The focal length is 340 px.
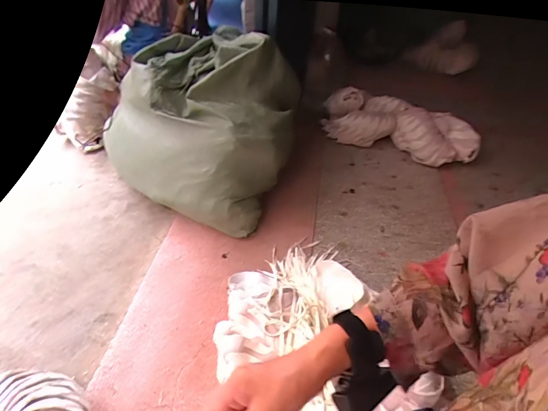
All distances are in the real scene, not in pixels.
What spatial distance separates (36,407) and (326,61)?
1.652 m

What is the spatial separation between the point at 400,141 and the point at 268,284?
1.104 meters

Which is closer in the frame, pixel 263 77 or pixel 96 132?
pixel 263 77

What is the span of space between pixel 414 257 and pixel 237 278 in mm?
662

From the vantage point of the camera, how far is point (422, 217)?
1.373 metres

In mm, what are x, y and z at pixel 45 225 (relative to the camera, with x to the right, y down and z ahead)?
(-847, 73, 1262)

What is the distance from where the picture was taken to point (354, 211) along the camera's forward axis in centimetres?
135.6

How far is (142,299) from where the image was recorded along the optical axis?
3.315 ft

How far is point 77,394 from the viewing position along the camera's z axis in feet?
2.333

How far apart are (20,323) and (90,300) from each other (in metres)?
0.183

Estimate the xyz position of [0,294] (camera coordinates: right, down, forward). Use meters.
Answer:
(-0.840, 0.273, 1.046)

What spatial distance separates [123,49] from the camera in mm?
1489

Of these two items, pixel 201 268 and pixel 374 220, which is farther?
pixel 374 220

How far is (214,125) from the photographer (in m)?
1.059

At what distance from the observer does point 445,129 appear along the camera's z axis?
1.695 meters

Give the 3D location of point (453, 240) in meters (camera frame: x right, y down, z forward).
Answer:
(0.691, 0.134, 1.309)

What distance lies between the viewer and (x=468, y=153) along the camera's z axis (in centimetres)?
163.1

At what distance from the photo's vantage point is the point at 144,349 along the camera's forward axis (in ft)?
2.958

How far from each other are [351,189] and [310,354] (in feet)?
3.997

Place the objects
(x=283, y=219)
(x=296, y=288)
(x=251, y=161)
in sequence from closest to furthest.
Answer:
(x=296, y=288) → (x=251, y=161) → (x=283, y=219)

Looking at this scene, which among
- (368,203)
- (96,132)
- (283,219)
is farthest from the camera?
(96,132)

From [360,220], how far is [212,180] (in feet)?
1.989

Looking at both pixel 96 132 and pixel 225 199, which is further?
pixel 96 132
